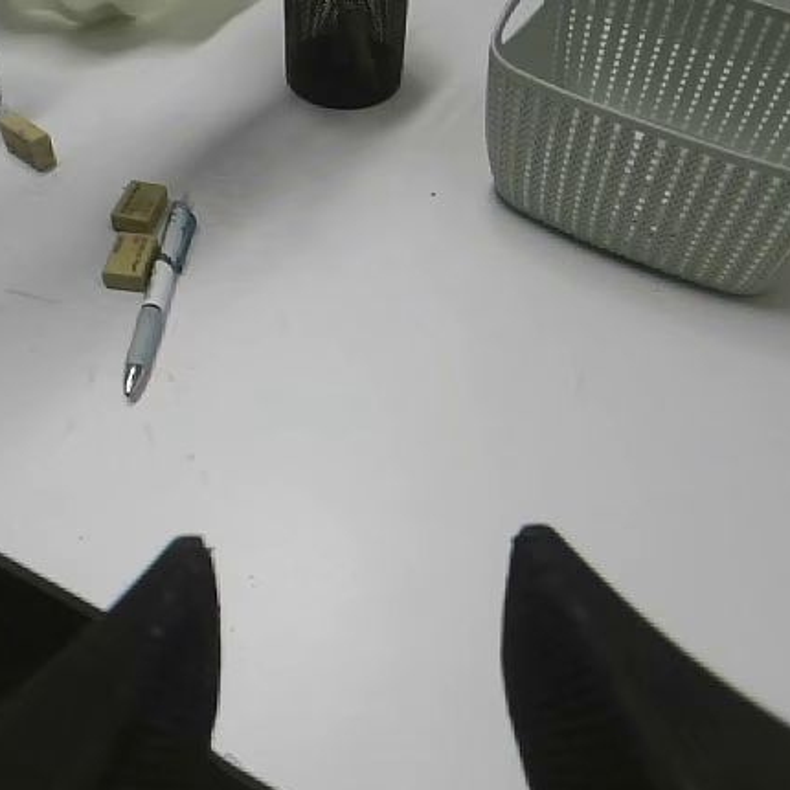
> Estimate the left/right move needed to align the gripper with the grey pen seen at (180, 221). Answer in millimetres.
Left 95 mm
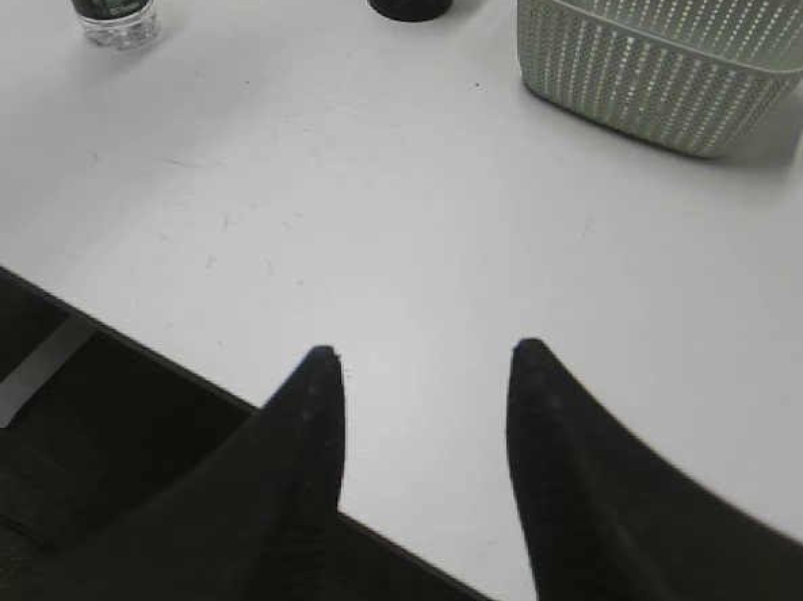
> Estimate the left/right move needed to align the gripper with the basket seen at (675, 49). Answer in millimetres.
Right 160 mm
